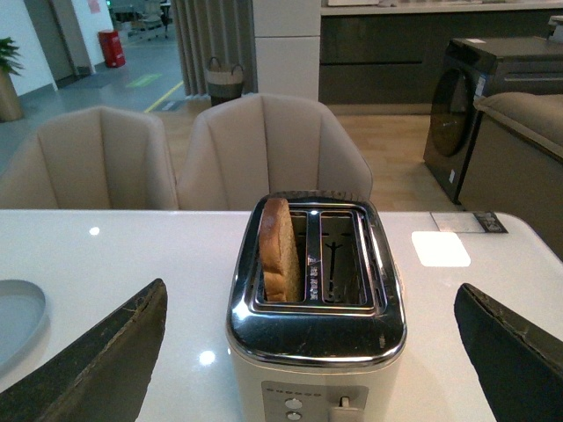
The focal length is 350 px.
The axial distance from the jaws to the toaster at (315, 290) is 16.2 centimeters.
The lateral correction needed for the toaster at (315, 290) is to the right.
For the fingertips to be even with the bread at (279, 251), the arm must advance 17.8 centimeters.
To line the gripper up with the bread at (279, 251), it needs to move 1.0 centimeters left.
